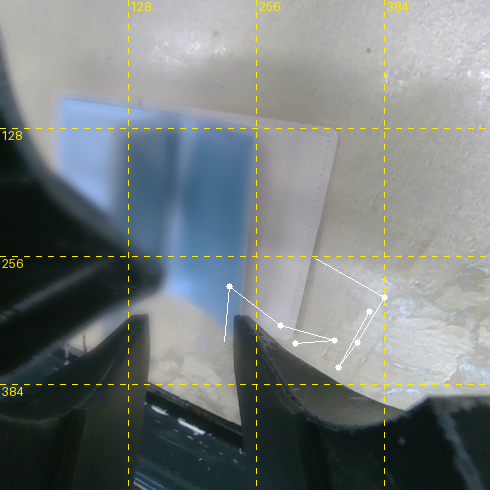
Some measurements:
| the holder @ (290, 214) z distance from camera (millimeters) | 209 |
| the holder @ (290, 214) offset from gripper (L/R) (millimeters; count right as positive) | +47 |
